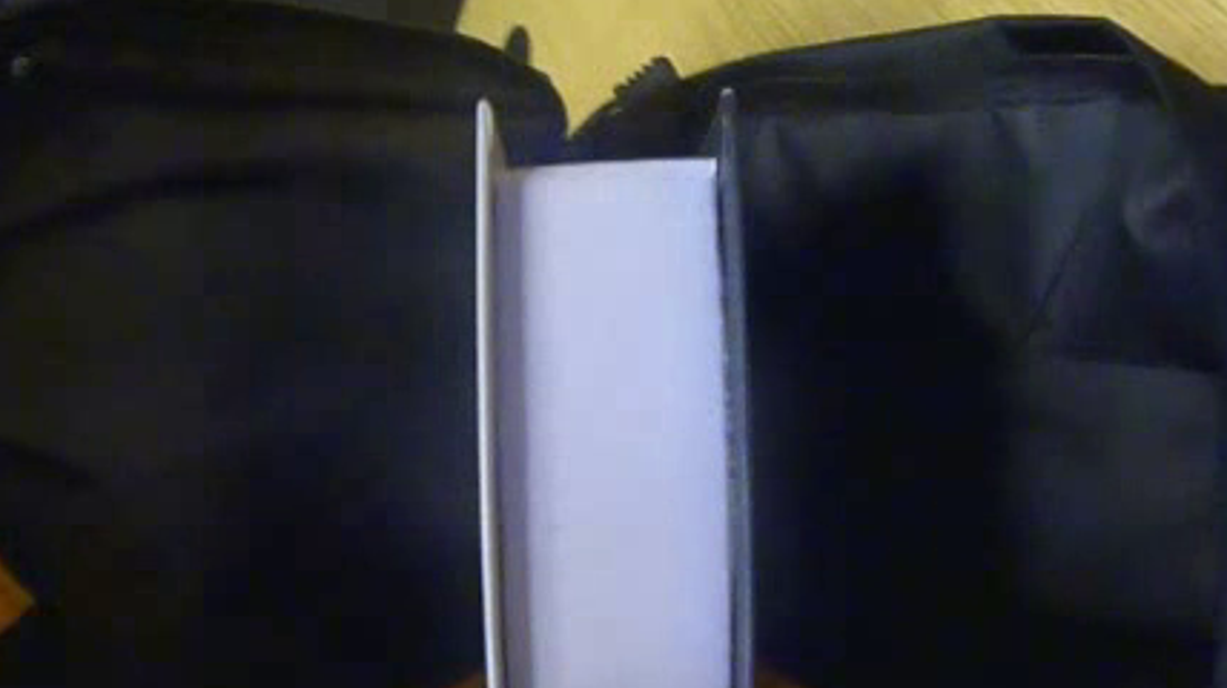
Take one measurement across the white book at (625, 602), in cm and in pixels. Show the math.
Actual size ≈ 3.5 cm
Edges: (485, 606), (749, 599)
Apparent size = sqrt((749 - 485)^2 + (606 - 599)^2) = 264 px
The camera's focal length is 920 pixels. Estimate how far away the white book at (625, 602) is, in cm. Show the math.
Depth = focal length * actual size / apparent size = 920 * 3.5 / 264 = 12.2 cm
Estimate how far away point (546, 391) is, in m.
0.12
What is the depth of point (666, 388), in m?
0.12
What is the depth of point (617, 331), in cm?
12.1
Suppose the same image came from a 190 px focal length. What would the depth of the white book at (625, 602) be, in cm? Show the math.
Depth = focal length * actual size / apparent size = 190 * 3.5 / 264 = 2.5 cm
